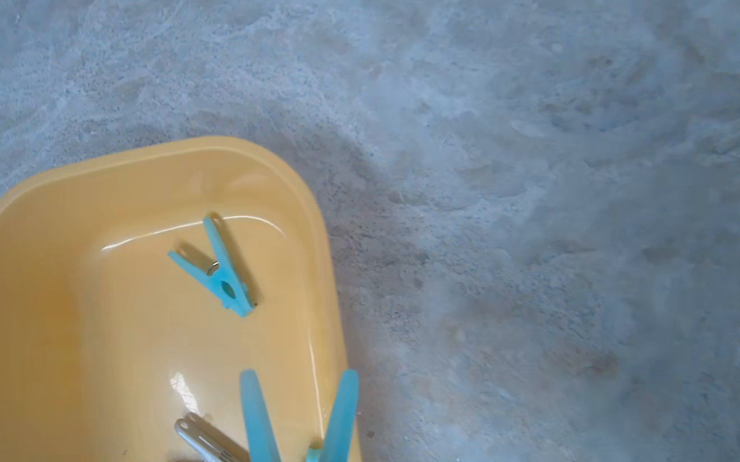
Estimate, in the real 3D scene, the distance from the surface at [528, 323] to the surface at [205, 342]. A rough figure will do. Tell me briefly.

The real-world distance between the surface at [528, 323] and the surface at [205, 342] is approximately 18 centimetres.

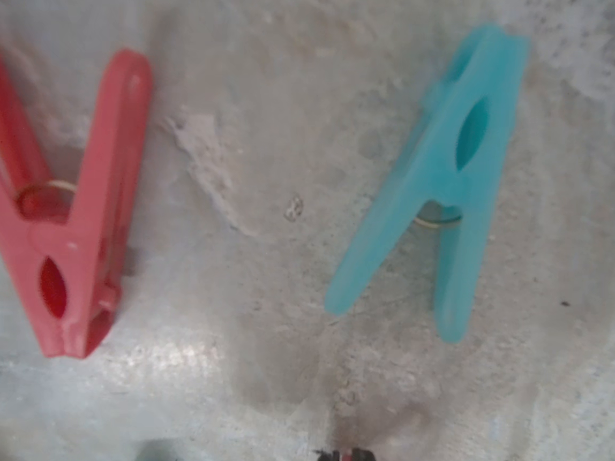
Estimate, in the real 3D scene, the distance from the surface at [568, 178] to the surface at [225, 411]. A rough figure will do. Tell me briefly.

The real-world distance between the surface at [568, 178] and the surface at [225, 411] is approximately 10 centimetres.

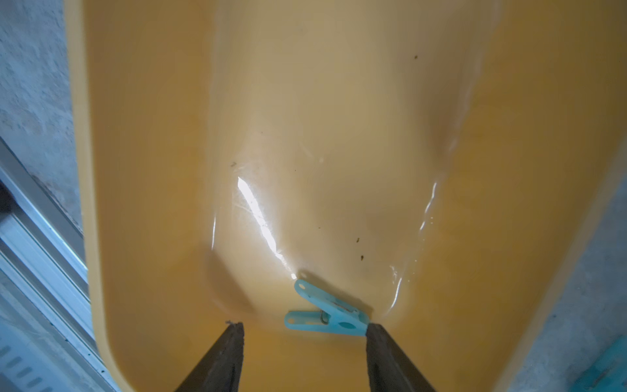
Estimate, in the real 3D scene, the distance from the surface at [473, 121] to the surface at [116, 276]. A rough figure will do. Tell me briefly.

The real-world distance between the surface at [473, 121] and the surface at [116, 276] is approximately 19 centimetres.

